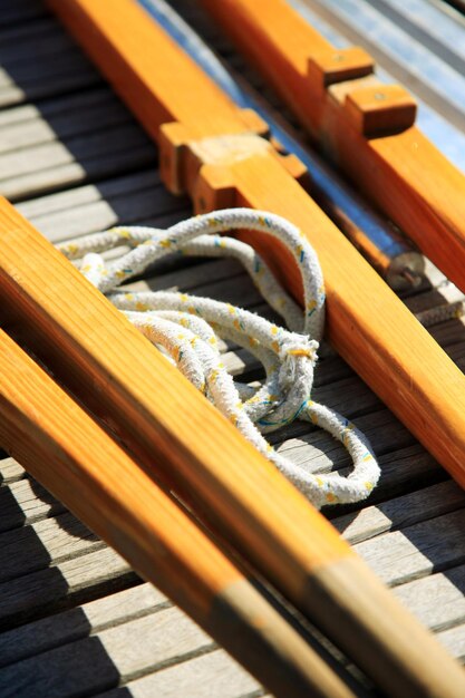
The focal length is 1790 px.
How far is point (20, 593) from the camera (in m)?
0.87
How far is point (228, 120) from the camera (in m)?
1.11
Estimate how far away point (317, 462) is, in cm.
93.3
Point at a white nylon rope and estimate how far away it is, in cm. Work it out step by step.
Position in the image: (239, 327)
Opposite edges: (138, 226), (373, 487)
Size in the image = sqrt((373 - 138)^2 + (487 - 226)^2) = 351 px
Real size: about 18.9 cm
Distance = focal length * real size / size in the image = 1790 * 18.9 / 351 = 96.4 cm
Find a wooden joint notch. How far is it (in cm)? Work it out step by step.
Position in the image: (213, 163)
Opposite edges: (161, 164), (302, 163)
Size in the image = sqrt((302 - 161)^2 + (164 - 163)^2) = 141 px
Real size: about 8.6 cm
Distance = focal length * real size / size in the image = 1790 * 8.6 / 141 = 109.2 cm
